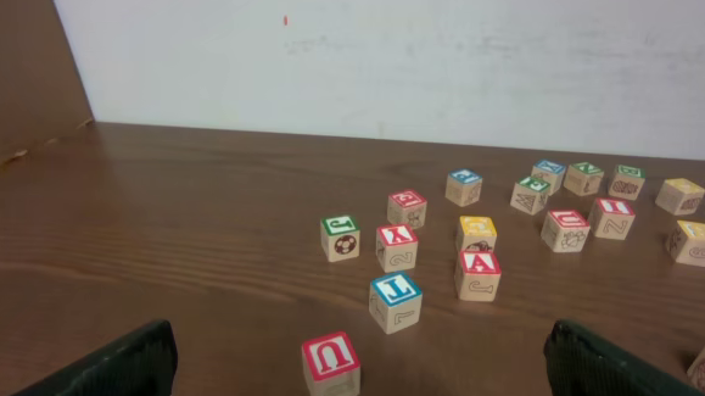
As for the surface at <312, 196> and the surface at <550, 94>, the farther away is the surface at <550, 94>.
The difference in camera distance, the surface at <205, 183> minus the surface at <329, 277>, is 14.4 centimeters.
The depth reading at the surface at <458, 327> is 30.4 centimeters.
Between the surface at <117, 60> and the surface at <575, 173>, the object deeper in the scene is the surface at <117, 60>.
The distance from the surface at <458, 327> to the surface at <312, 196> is 23.5 centimeters.
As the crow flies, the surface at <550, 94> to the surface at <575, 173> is 14.2 centimeters.
